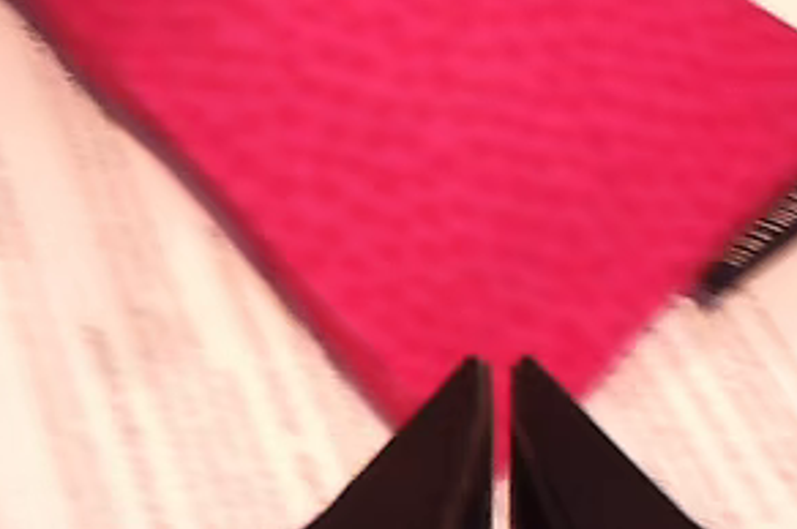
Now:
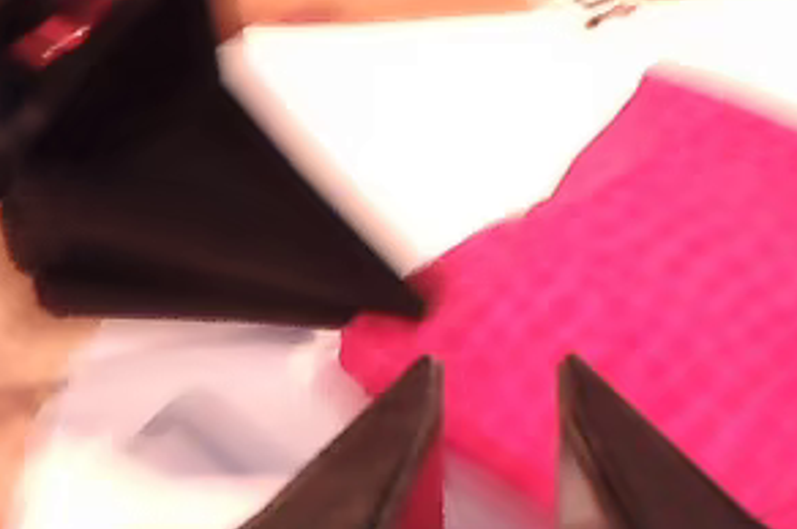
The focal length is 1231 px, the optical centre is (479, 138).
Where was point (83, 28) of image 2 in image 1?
out of view
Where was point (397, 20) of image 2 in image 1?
out of view
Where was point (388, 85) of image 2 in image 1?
out of view
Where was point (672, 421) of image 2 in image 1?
out of view
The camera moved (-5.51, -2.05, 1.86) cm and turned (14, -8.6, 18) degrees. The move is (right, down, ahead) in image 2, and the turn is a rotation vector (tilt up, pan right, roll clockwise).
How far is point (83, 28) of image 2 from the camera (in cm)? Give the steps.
Match in image 1: out of view, so can't triangulate
Estimated depth ~ 21.6 cm
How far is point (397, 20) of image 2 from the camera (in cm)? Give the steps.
Match in image 1: out of view, so can't triangulate
Estimated depth ~ 45.2 cm
